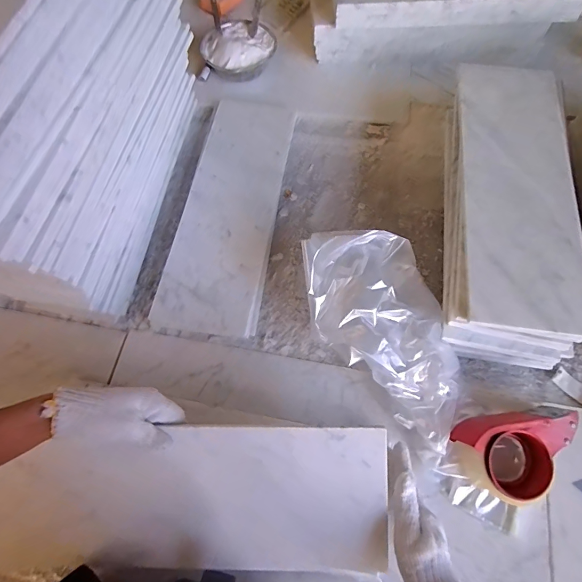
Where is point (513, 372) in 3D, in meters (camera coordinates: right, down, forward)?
(0.330, 0.121, 0.558)

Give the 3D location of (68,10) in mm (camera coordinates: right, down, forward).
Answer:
(-225, -284, 380)

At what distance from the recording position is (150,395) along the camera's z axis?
0.419 m

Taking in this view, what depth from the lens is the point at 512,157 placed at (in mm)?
548

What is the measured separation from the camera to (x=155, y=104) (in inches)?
23.14

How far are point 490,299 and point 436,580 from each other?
0.308 m

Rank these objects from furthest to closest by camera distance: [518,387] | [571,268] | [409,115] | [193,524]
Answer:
[409,115] → [518,387] → [571,268] → [193,524]

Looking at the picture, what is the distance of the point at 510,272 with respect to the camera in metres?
0.482

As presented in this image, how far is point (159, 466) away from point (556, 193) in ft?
2.028

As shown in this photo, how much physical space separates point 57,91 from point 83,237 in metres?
0.162

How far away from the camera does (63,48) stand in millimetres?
380

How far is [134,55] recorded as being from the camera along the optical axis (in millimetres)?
495

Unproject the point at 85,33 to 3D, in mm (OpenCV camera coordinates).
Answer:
(-223, -280, 408)

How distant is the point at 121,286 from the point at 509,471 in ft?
1.973

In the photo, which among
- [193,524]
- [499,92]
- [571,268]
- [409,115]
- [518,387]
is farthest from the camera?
[409,115]

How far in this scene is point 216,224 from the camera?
0.641 m

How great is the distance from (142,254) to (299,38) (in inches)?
23.92

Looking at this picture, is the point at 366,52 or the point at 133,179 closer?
the point at 133,179

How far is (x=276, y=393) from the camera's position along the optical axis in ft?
1.786

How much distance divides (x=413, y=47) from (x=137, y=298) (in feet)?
2.400

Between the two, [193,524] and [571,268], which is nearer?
[193,524]

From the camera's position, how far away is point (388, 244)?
0.542m

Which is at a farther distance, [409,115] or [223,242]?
[409,115]
